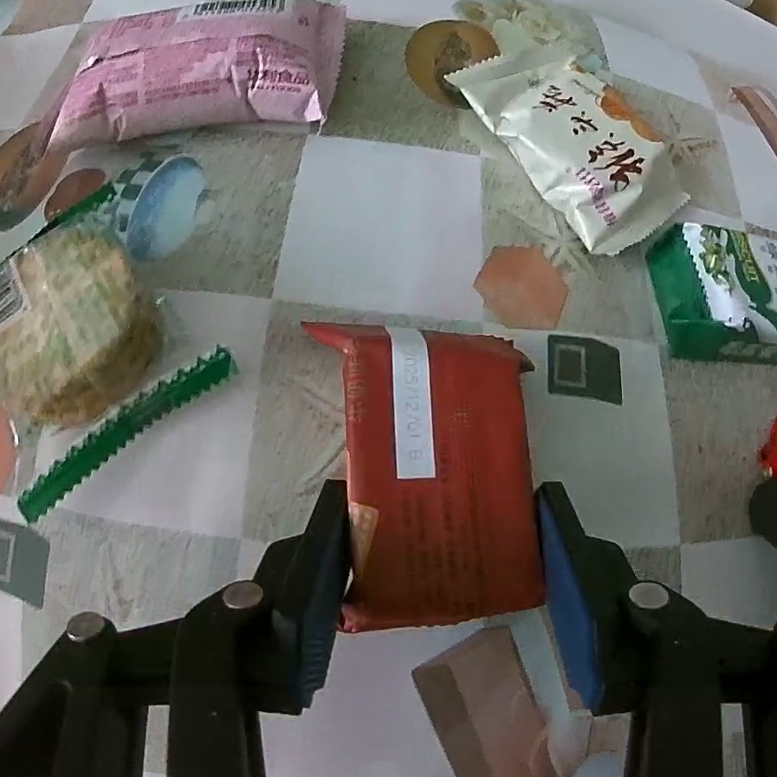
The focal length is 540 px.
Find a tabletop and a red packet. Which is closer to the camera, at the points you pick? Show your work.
Tabletop: pixel (407, 182), depth ≈ 17.0 cm
Red packet: pixel (442, 459), depth ≈ 11.1 cm
Compare the depths: 11.1 < 17.0
Closer to the camera: red packet
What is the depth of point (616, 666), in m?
0.065
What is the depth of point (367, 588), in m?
0.099
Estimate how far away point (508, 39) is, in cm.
20.2
